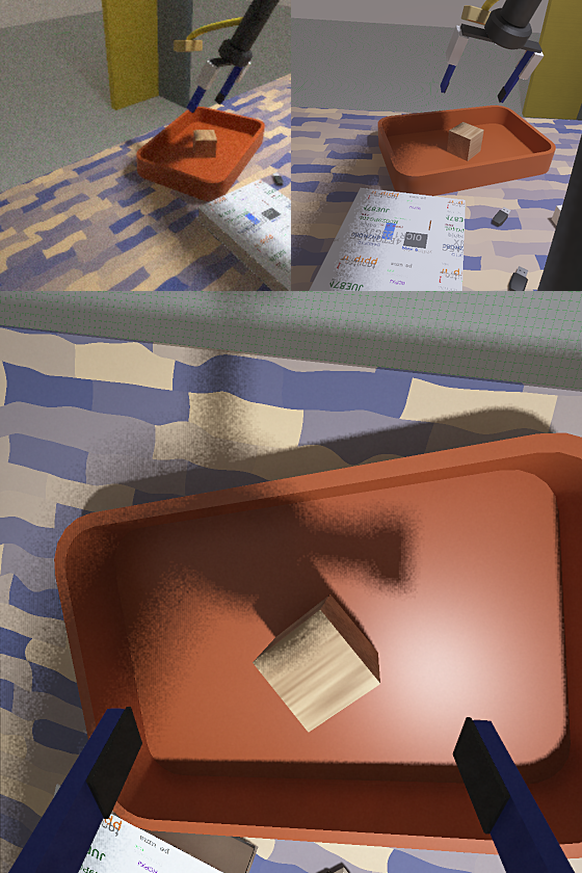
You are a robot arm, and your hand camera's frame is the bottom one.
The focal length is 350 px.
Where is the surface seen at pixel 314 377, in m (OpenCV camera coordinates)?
(0.014, -0.124, 0.211)

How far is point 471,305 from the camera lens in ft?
2.288

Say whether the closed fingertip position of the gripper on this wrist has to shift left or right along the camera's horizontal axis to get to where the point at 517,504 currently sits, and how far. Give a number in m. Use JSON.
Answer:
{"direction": "right", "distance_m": 0.124}

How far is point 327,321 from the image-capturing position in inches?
29.87

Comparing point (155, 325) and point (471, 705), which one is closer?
point (471, 705)

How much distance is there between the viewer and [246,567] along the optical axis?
0.233m

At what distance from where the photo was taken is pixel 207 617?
244 millimetres

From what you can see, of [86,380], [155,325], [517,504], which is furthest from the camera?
[155,325]

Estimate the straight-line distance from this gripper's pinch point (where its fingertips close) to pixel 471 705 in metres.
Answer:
0.149

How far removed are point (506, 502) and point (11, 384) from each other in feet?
1.134

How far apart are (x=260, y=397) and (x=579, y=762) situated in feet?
0.926

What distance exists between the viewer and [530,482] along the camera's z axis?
191mm

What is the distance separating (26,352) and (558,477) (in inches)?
13.80

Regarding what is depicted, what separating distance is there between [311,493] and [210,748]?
0.647 ft

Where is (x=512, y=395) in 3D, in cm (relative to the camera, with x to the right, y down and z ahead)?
(12.0, -10.1, 19.0)

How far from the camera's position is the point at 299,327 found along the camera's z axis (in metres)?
0.772

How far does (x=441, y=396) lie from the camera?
197 millimetres

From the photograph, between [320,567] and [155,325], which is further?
[155,325]

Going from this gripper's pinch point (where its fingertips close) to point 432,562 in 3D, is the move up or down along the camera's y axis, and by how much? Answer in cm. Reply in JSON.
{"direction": "up", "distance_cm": 6.0}

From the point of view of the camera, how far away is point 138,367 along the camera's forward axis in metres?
0.234

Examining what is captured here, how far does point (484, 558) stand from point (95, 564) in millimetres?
246

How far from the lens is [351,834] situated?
19.5cm

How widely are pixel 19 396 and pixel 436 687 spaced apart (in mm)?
355

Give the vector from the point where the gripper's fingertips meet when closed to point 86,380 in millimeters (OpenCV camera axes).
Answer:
(-145, -189, 129)

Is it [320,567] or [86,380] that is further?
[86,380]

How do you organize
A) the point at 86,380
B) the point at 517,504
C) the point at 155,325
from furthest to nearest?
the point at 155,325 > the point at 86,380 > the point at 517,504

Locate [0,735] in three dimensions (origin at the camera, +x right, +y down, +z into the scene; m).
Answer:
(-0.254, 0.134, 0.305)
